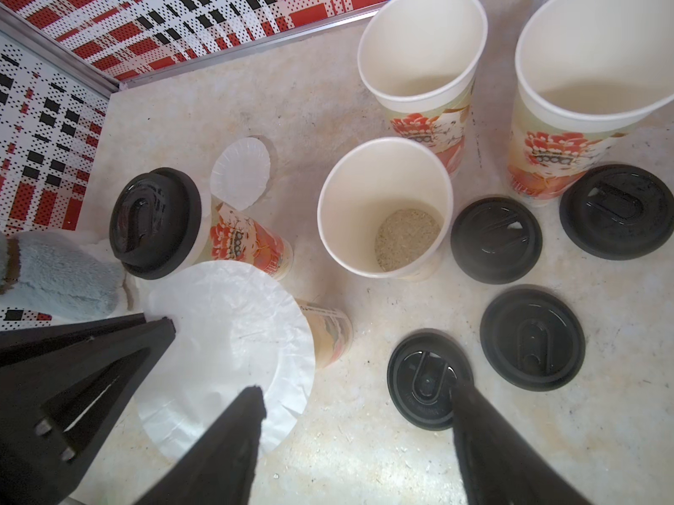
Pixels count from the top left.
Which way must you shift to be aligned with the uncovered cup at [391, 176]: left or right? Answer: Right, that's it.
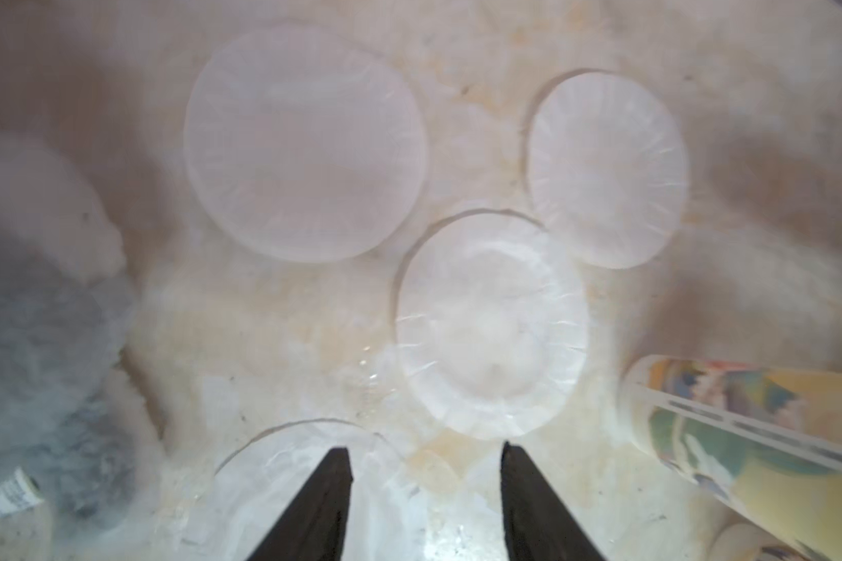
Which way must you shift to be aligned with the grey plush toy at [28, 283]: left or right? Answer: Left, that's it.
